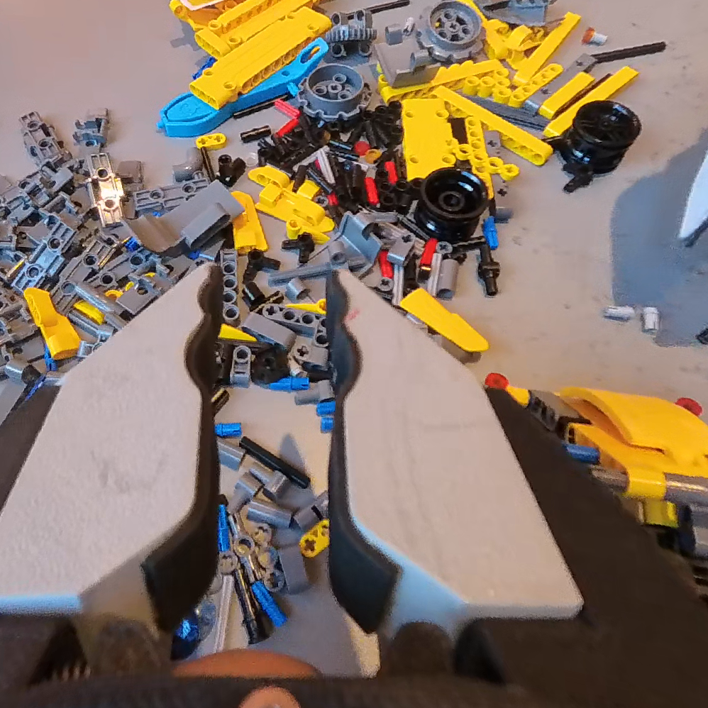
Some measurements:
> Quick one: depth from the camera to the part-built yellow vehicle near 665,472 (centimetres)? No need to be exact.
I'd estimate 15 cm.
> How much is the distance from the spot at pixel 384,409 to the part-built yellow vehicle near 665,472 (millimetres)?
roughly 91 mm
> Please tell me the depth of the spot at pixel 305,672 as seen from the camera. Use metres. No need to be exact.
About 0.19 m from the camera.
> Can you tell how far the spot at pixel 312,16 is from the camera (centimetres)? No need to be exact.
Around 32 cm.
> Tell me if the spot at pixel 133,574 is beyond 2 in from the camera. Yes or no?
Yes
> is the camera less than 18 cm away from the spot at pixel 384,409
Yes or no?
Yes
